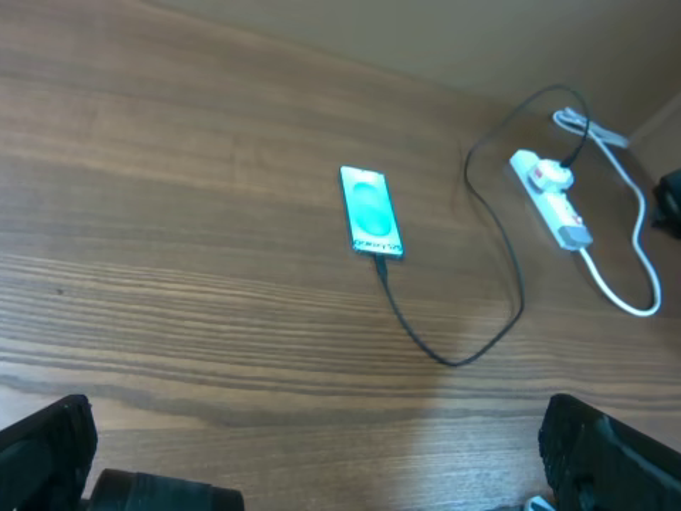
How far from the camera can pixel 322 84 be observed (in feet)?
2.467

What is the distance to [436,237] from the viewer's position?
627 millimetres

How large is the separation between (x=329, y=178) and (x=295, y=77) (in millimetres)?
225

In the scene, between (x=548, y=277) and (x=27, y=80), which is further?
(x=548, y=277)

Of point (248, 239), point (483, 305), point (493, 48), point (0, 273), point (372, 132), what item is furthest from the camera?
point (493, 48)

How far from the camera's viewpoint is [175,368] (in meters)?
0.387

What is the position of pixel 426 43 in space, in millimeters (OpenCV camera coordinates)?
(156, -387, 842)

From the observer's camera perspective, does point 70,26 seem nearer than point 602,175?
Yes

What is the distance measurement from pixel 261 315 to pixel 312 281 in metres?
0.075

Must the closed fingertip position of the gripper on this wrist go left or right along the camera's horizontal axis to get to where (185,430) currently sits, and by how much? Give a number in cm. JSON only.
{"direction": "left", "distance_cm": 11.9}

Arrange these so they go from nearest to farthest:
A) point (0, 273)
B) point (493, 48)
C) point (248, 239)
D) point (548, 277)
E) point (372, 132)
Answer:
point (0, 273), point (248, 239), point (548, 277), point (372, 132), point (493, 48)

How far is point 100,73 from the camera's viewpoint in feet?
1.854

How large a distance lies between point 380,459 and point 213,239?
272 mm

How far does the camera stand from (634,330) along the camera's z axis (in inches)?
26.67

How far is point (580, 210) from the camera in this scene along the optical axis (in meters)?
0.833

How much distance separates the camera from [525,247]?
69.5cm

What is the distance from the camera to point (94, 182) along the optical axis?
18.32 inches

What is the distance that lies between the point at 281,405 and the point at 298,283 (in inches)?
5.29

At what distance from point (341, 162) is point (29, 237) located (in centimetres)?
39.0

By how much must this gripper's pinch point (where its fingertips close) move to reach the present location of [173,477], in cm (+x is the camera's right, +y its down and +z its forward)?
(-12.1, 13.3, 24.4)

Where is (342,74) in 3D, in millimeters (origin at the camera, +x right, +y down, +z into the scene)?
(3, -313, 795)

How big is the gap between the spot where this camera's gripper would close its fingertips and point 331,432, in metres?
0.336

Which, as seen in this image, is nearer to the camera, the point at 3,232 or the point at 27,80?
the point at 3,232

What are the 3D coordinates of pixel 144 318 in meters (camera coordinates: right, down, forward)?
(-0.175, 0.056, 0.402)

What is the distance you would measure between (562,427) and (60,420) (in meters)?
0.095

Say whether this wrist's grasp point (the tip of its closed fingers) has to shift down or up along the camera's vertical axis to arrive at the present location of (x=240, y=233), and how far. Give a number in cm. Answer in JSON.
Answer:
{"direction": "up", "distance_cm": 5.8}

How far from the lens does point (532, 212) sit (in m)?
0.766
